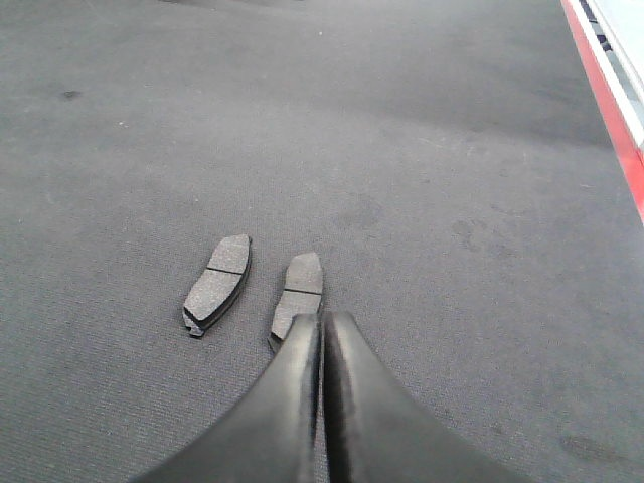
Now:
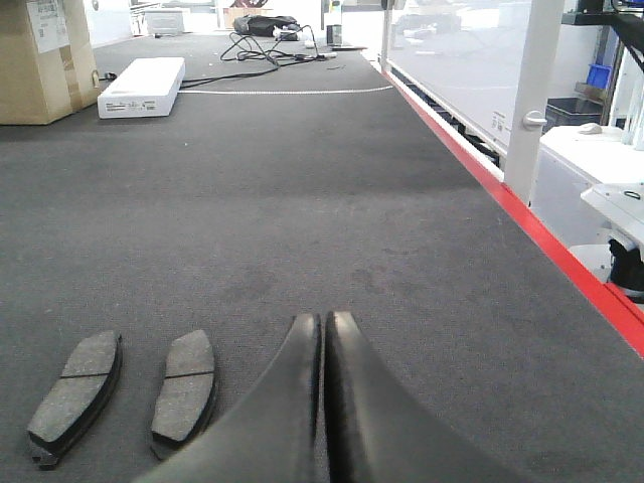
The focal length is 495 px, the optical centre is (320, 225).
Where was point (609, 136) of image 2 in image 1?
out of view
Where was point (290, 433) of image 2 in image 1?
on the gripper
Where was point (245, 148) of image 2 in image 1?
[377, 49]
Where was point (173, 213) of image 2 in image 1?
[302, 119]
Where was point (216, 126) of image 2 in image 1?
[353, 13]
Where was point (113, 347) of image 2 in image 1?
[246, 251]
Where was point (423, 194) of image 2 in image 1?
[547, 146]
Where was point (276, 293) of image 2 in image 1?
[381, 228]
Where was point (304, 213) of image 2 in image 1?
[422, 145]
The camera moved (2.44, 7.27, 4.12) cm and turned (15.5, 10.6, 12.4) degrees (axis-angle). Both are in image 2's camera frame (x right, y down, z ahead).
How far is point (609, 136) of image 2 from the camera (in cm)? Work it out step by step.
In image 1: out of view, so can't triangulate
Depth by eye ≈ 208.7 cm
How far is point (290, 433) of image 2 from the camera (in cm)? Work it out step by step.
In image 1: it moves with the camera, so can't triangulate
Depth by eye ≈ 7.2 cm
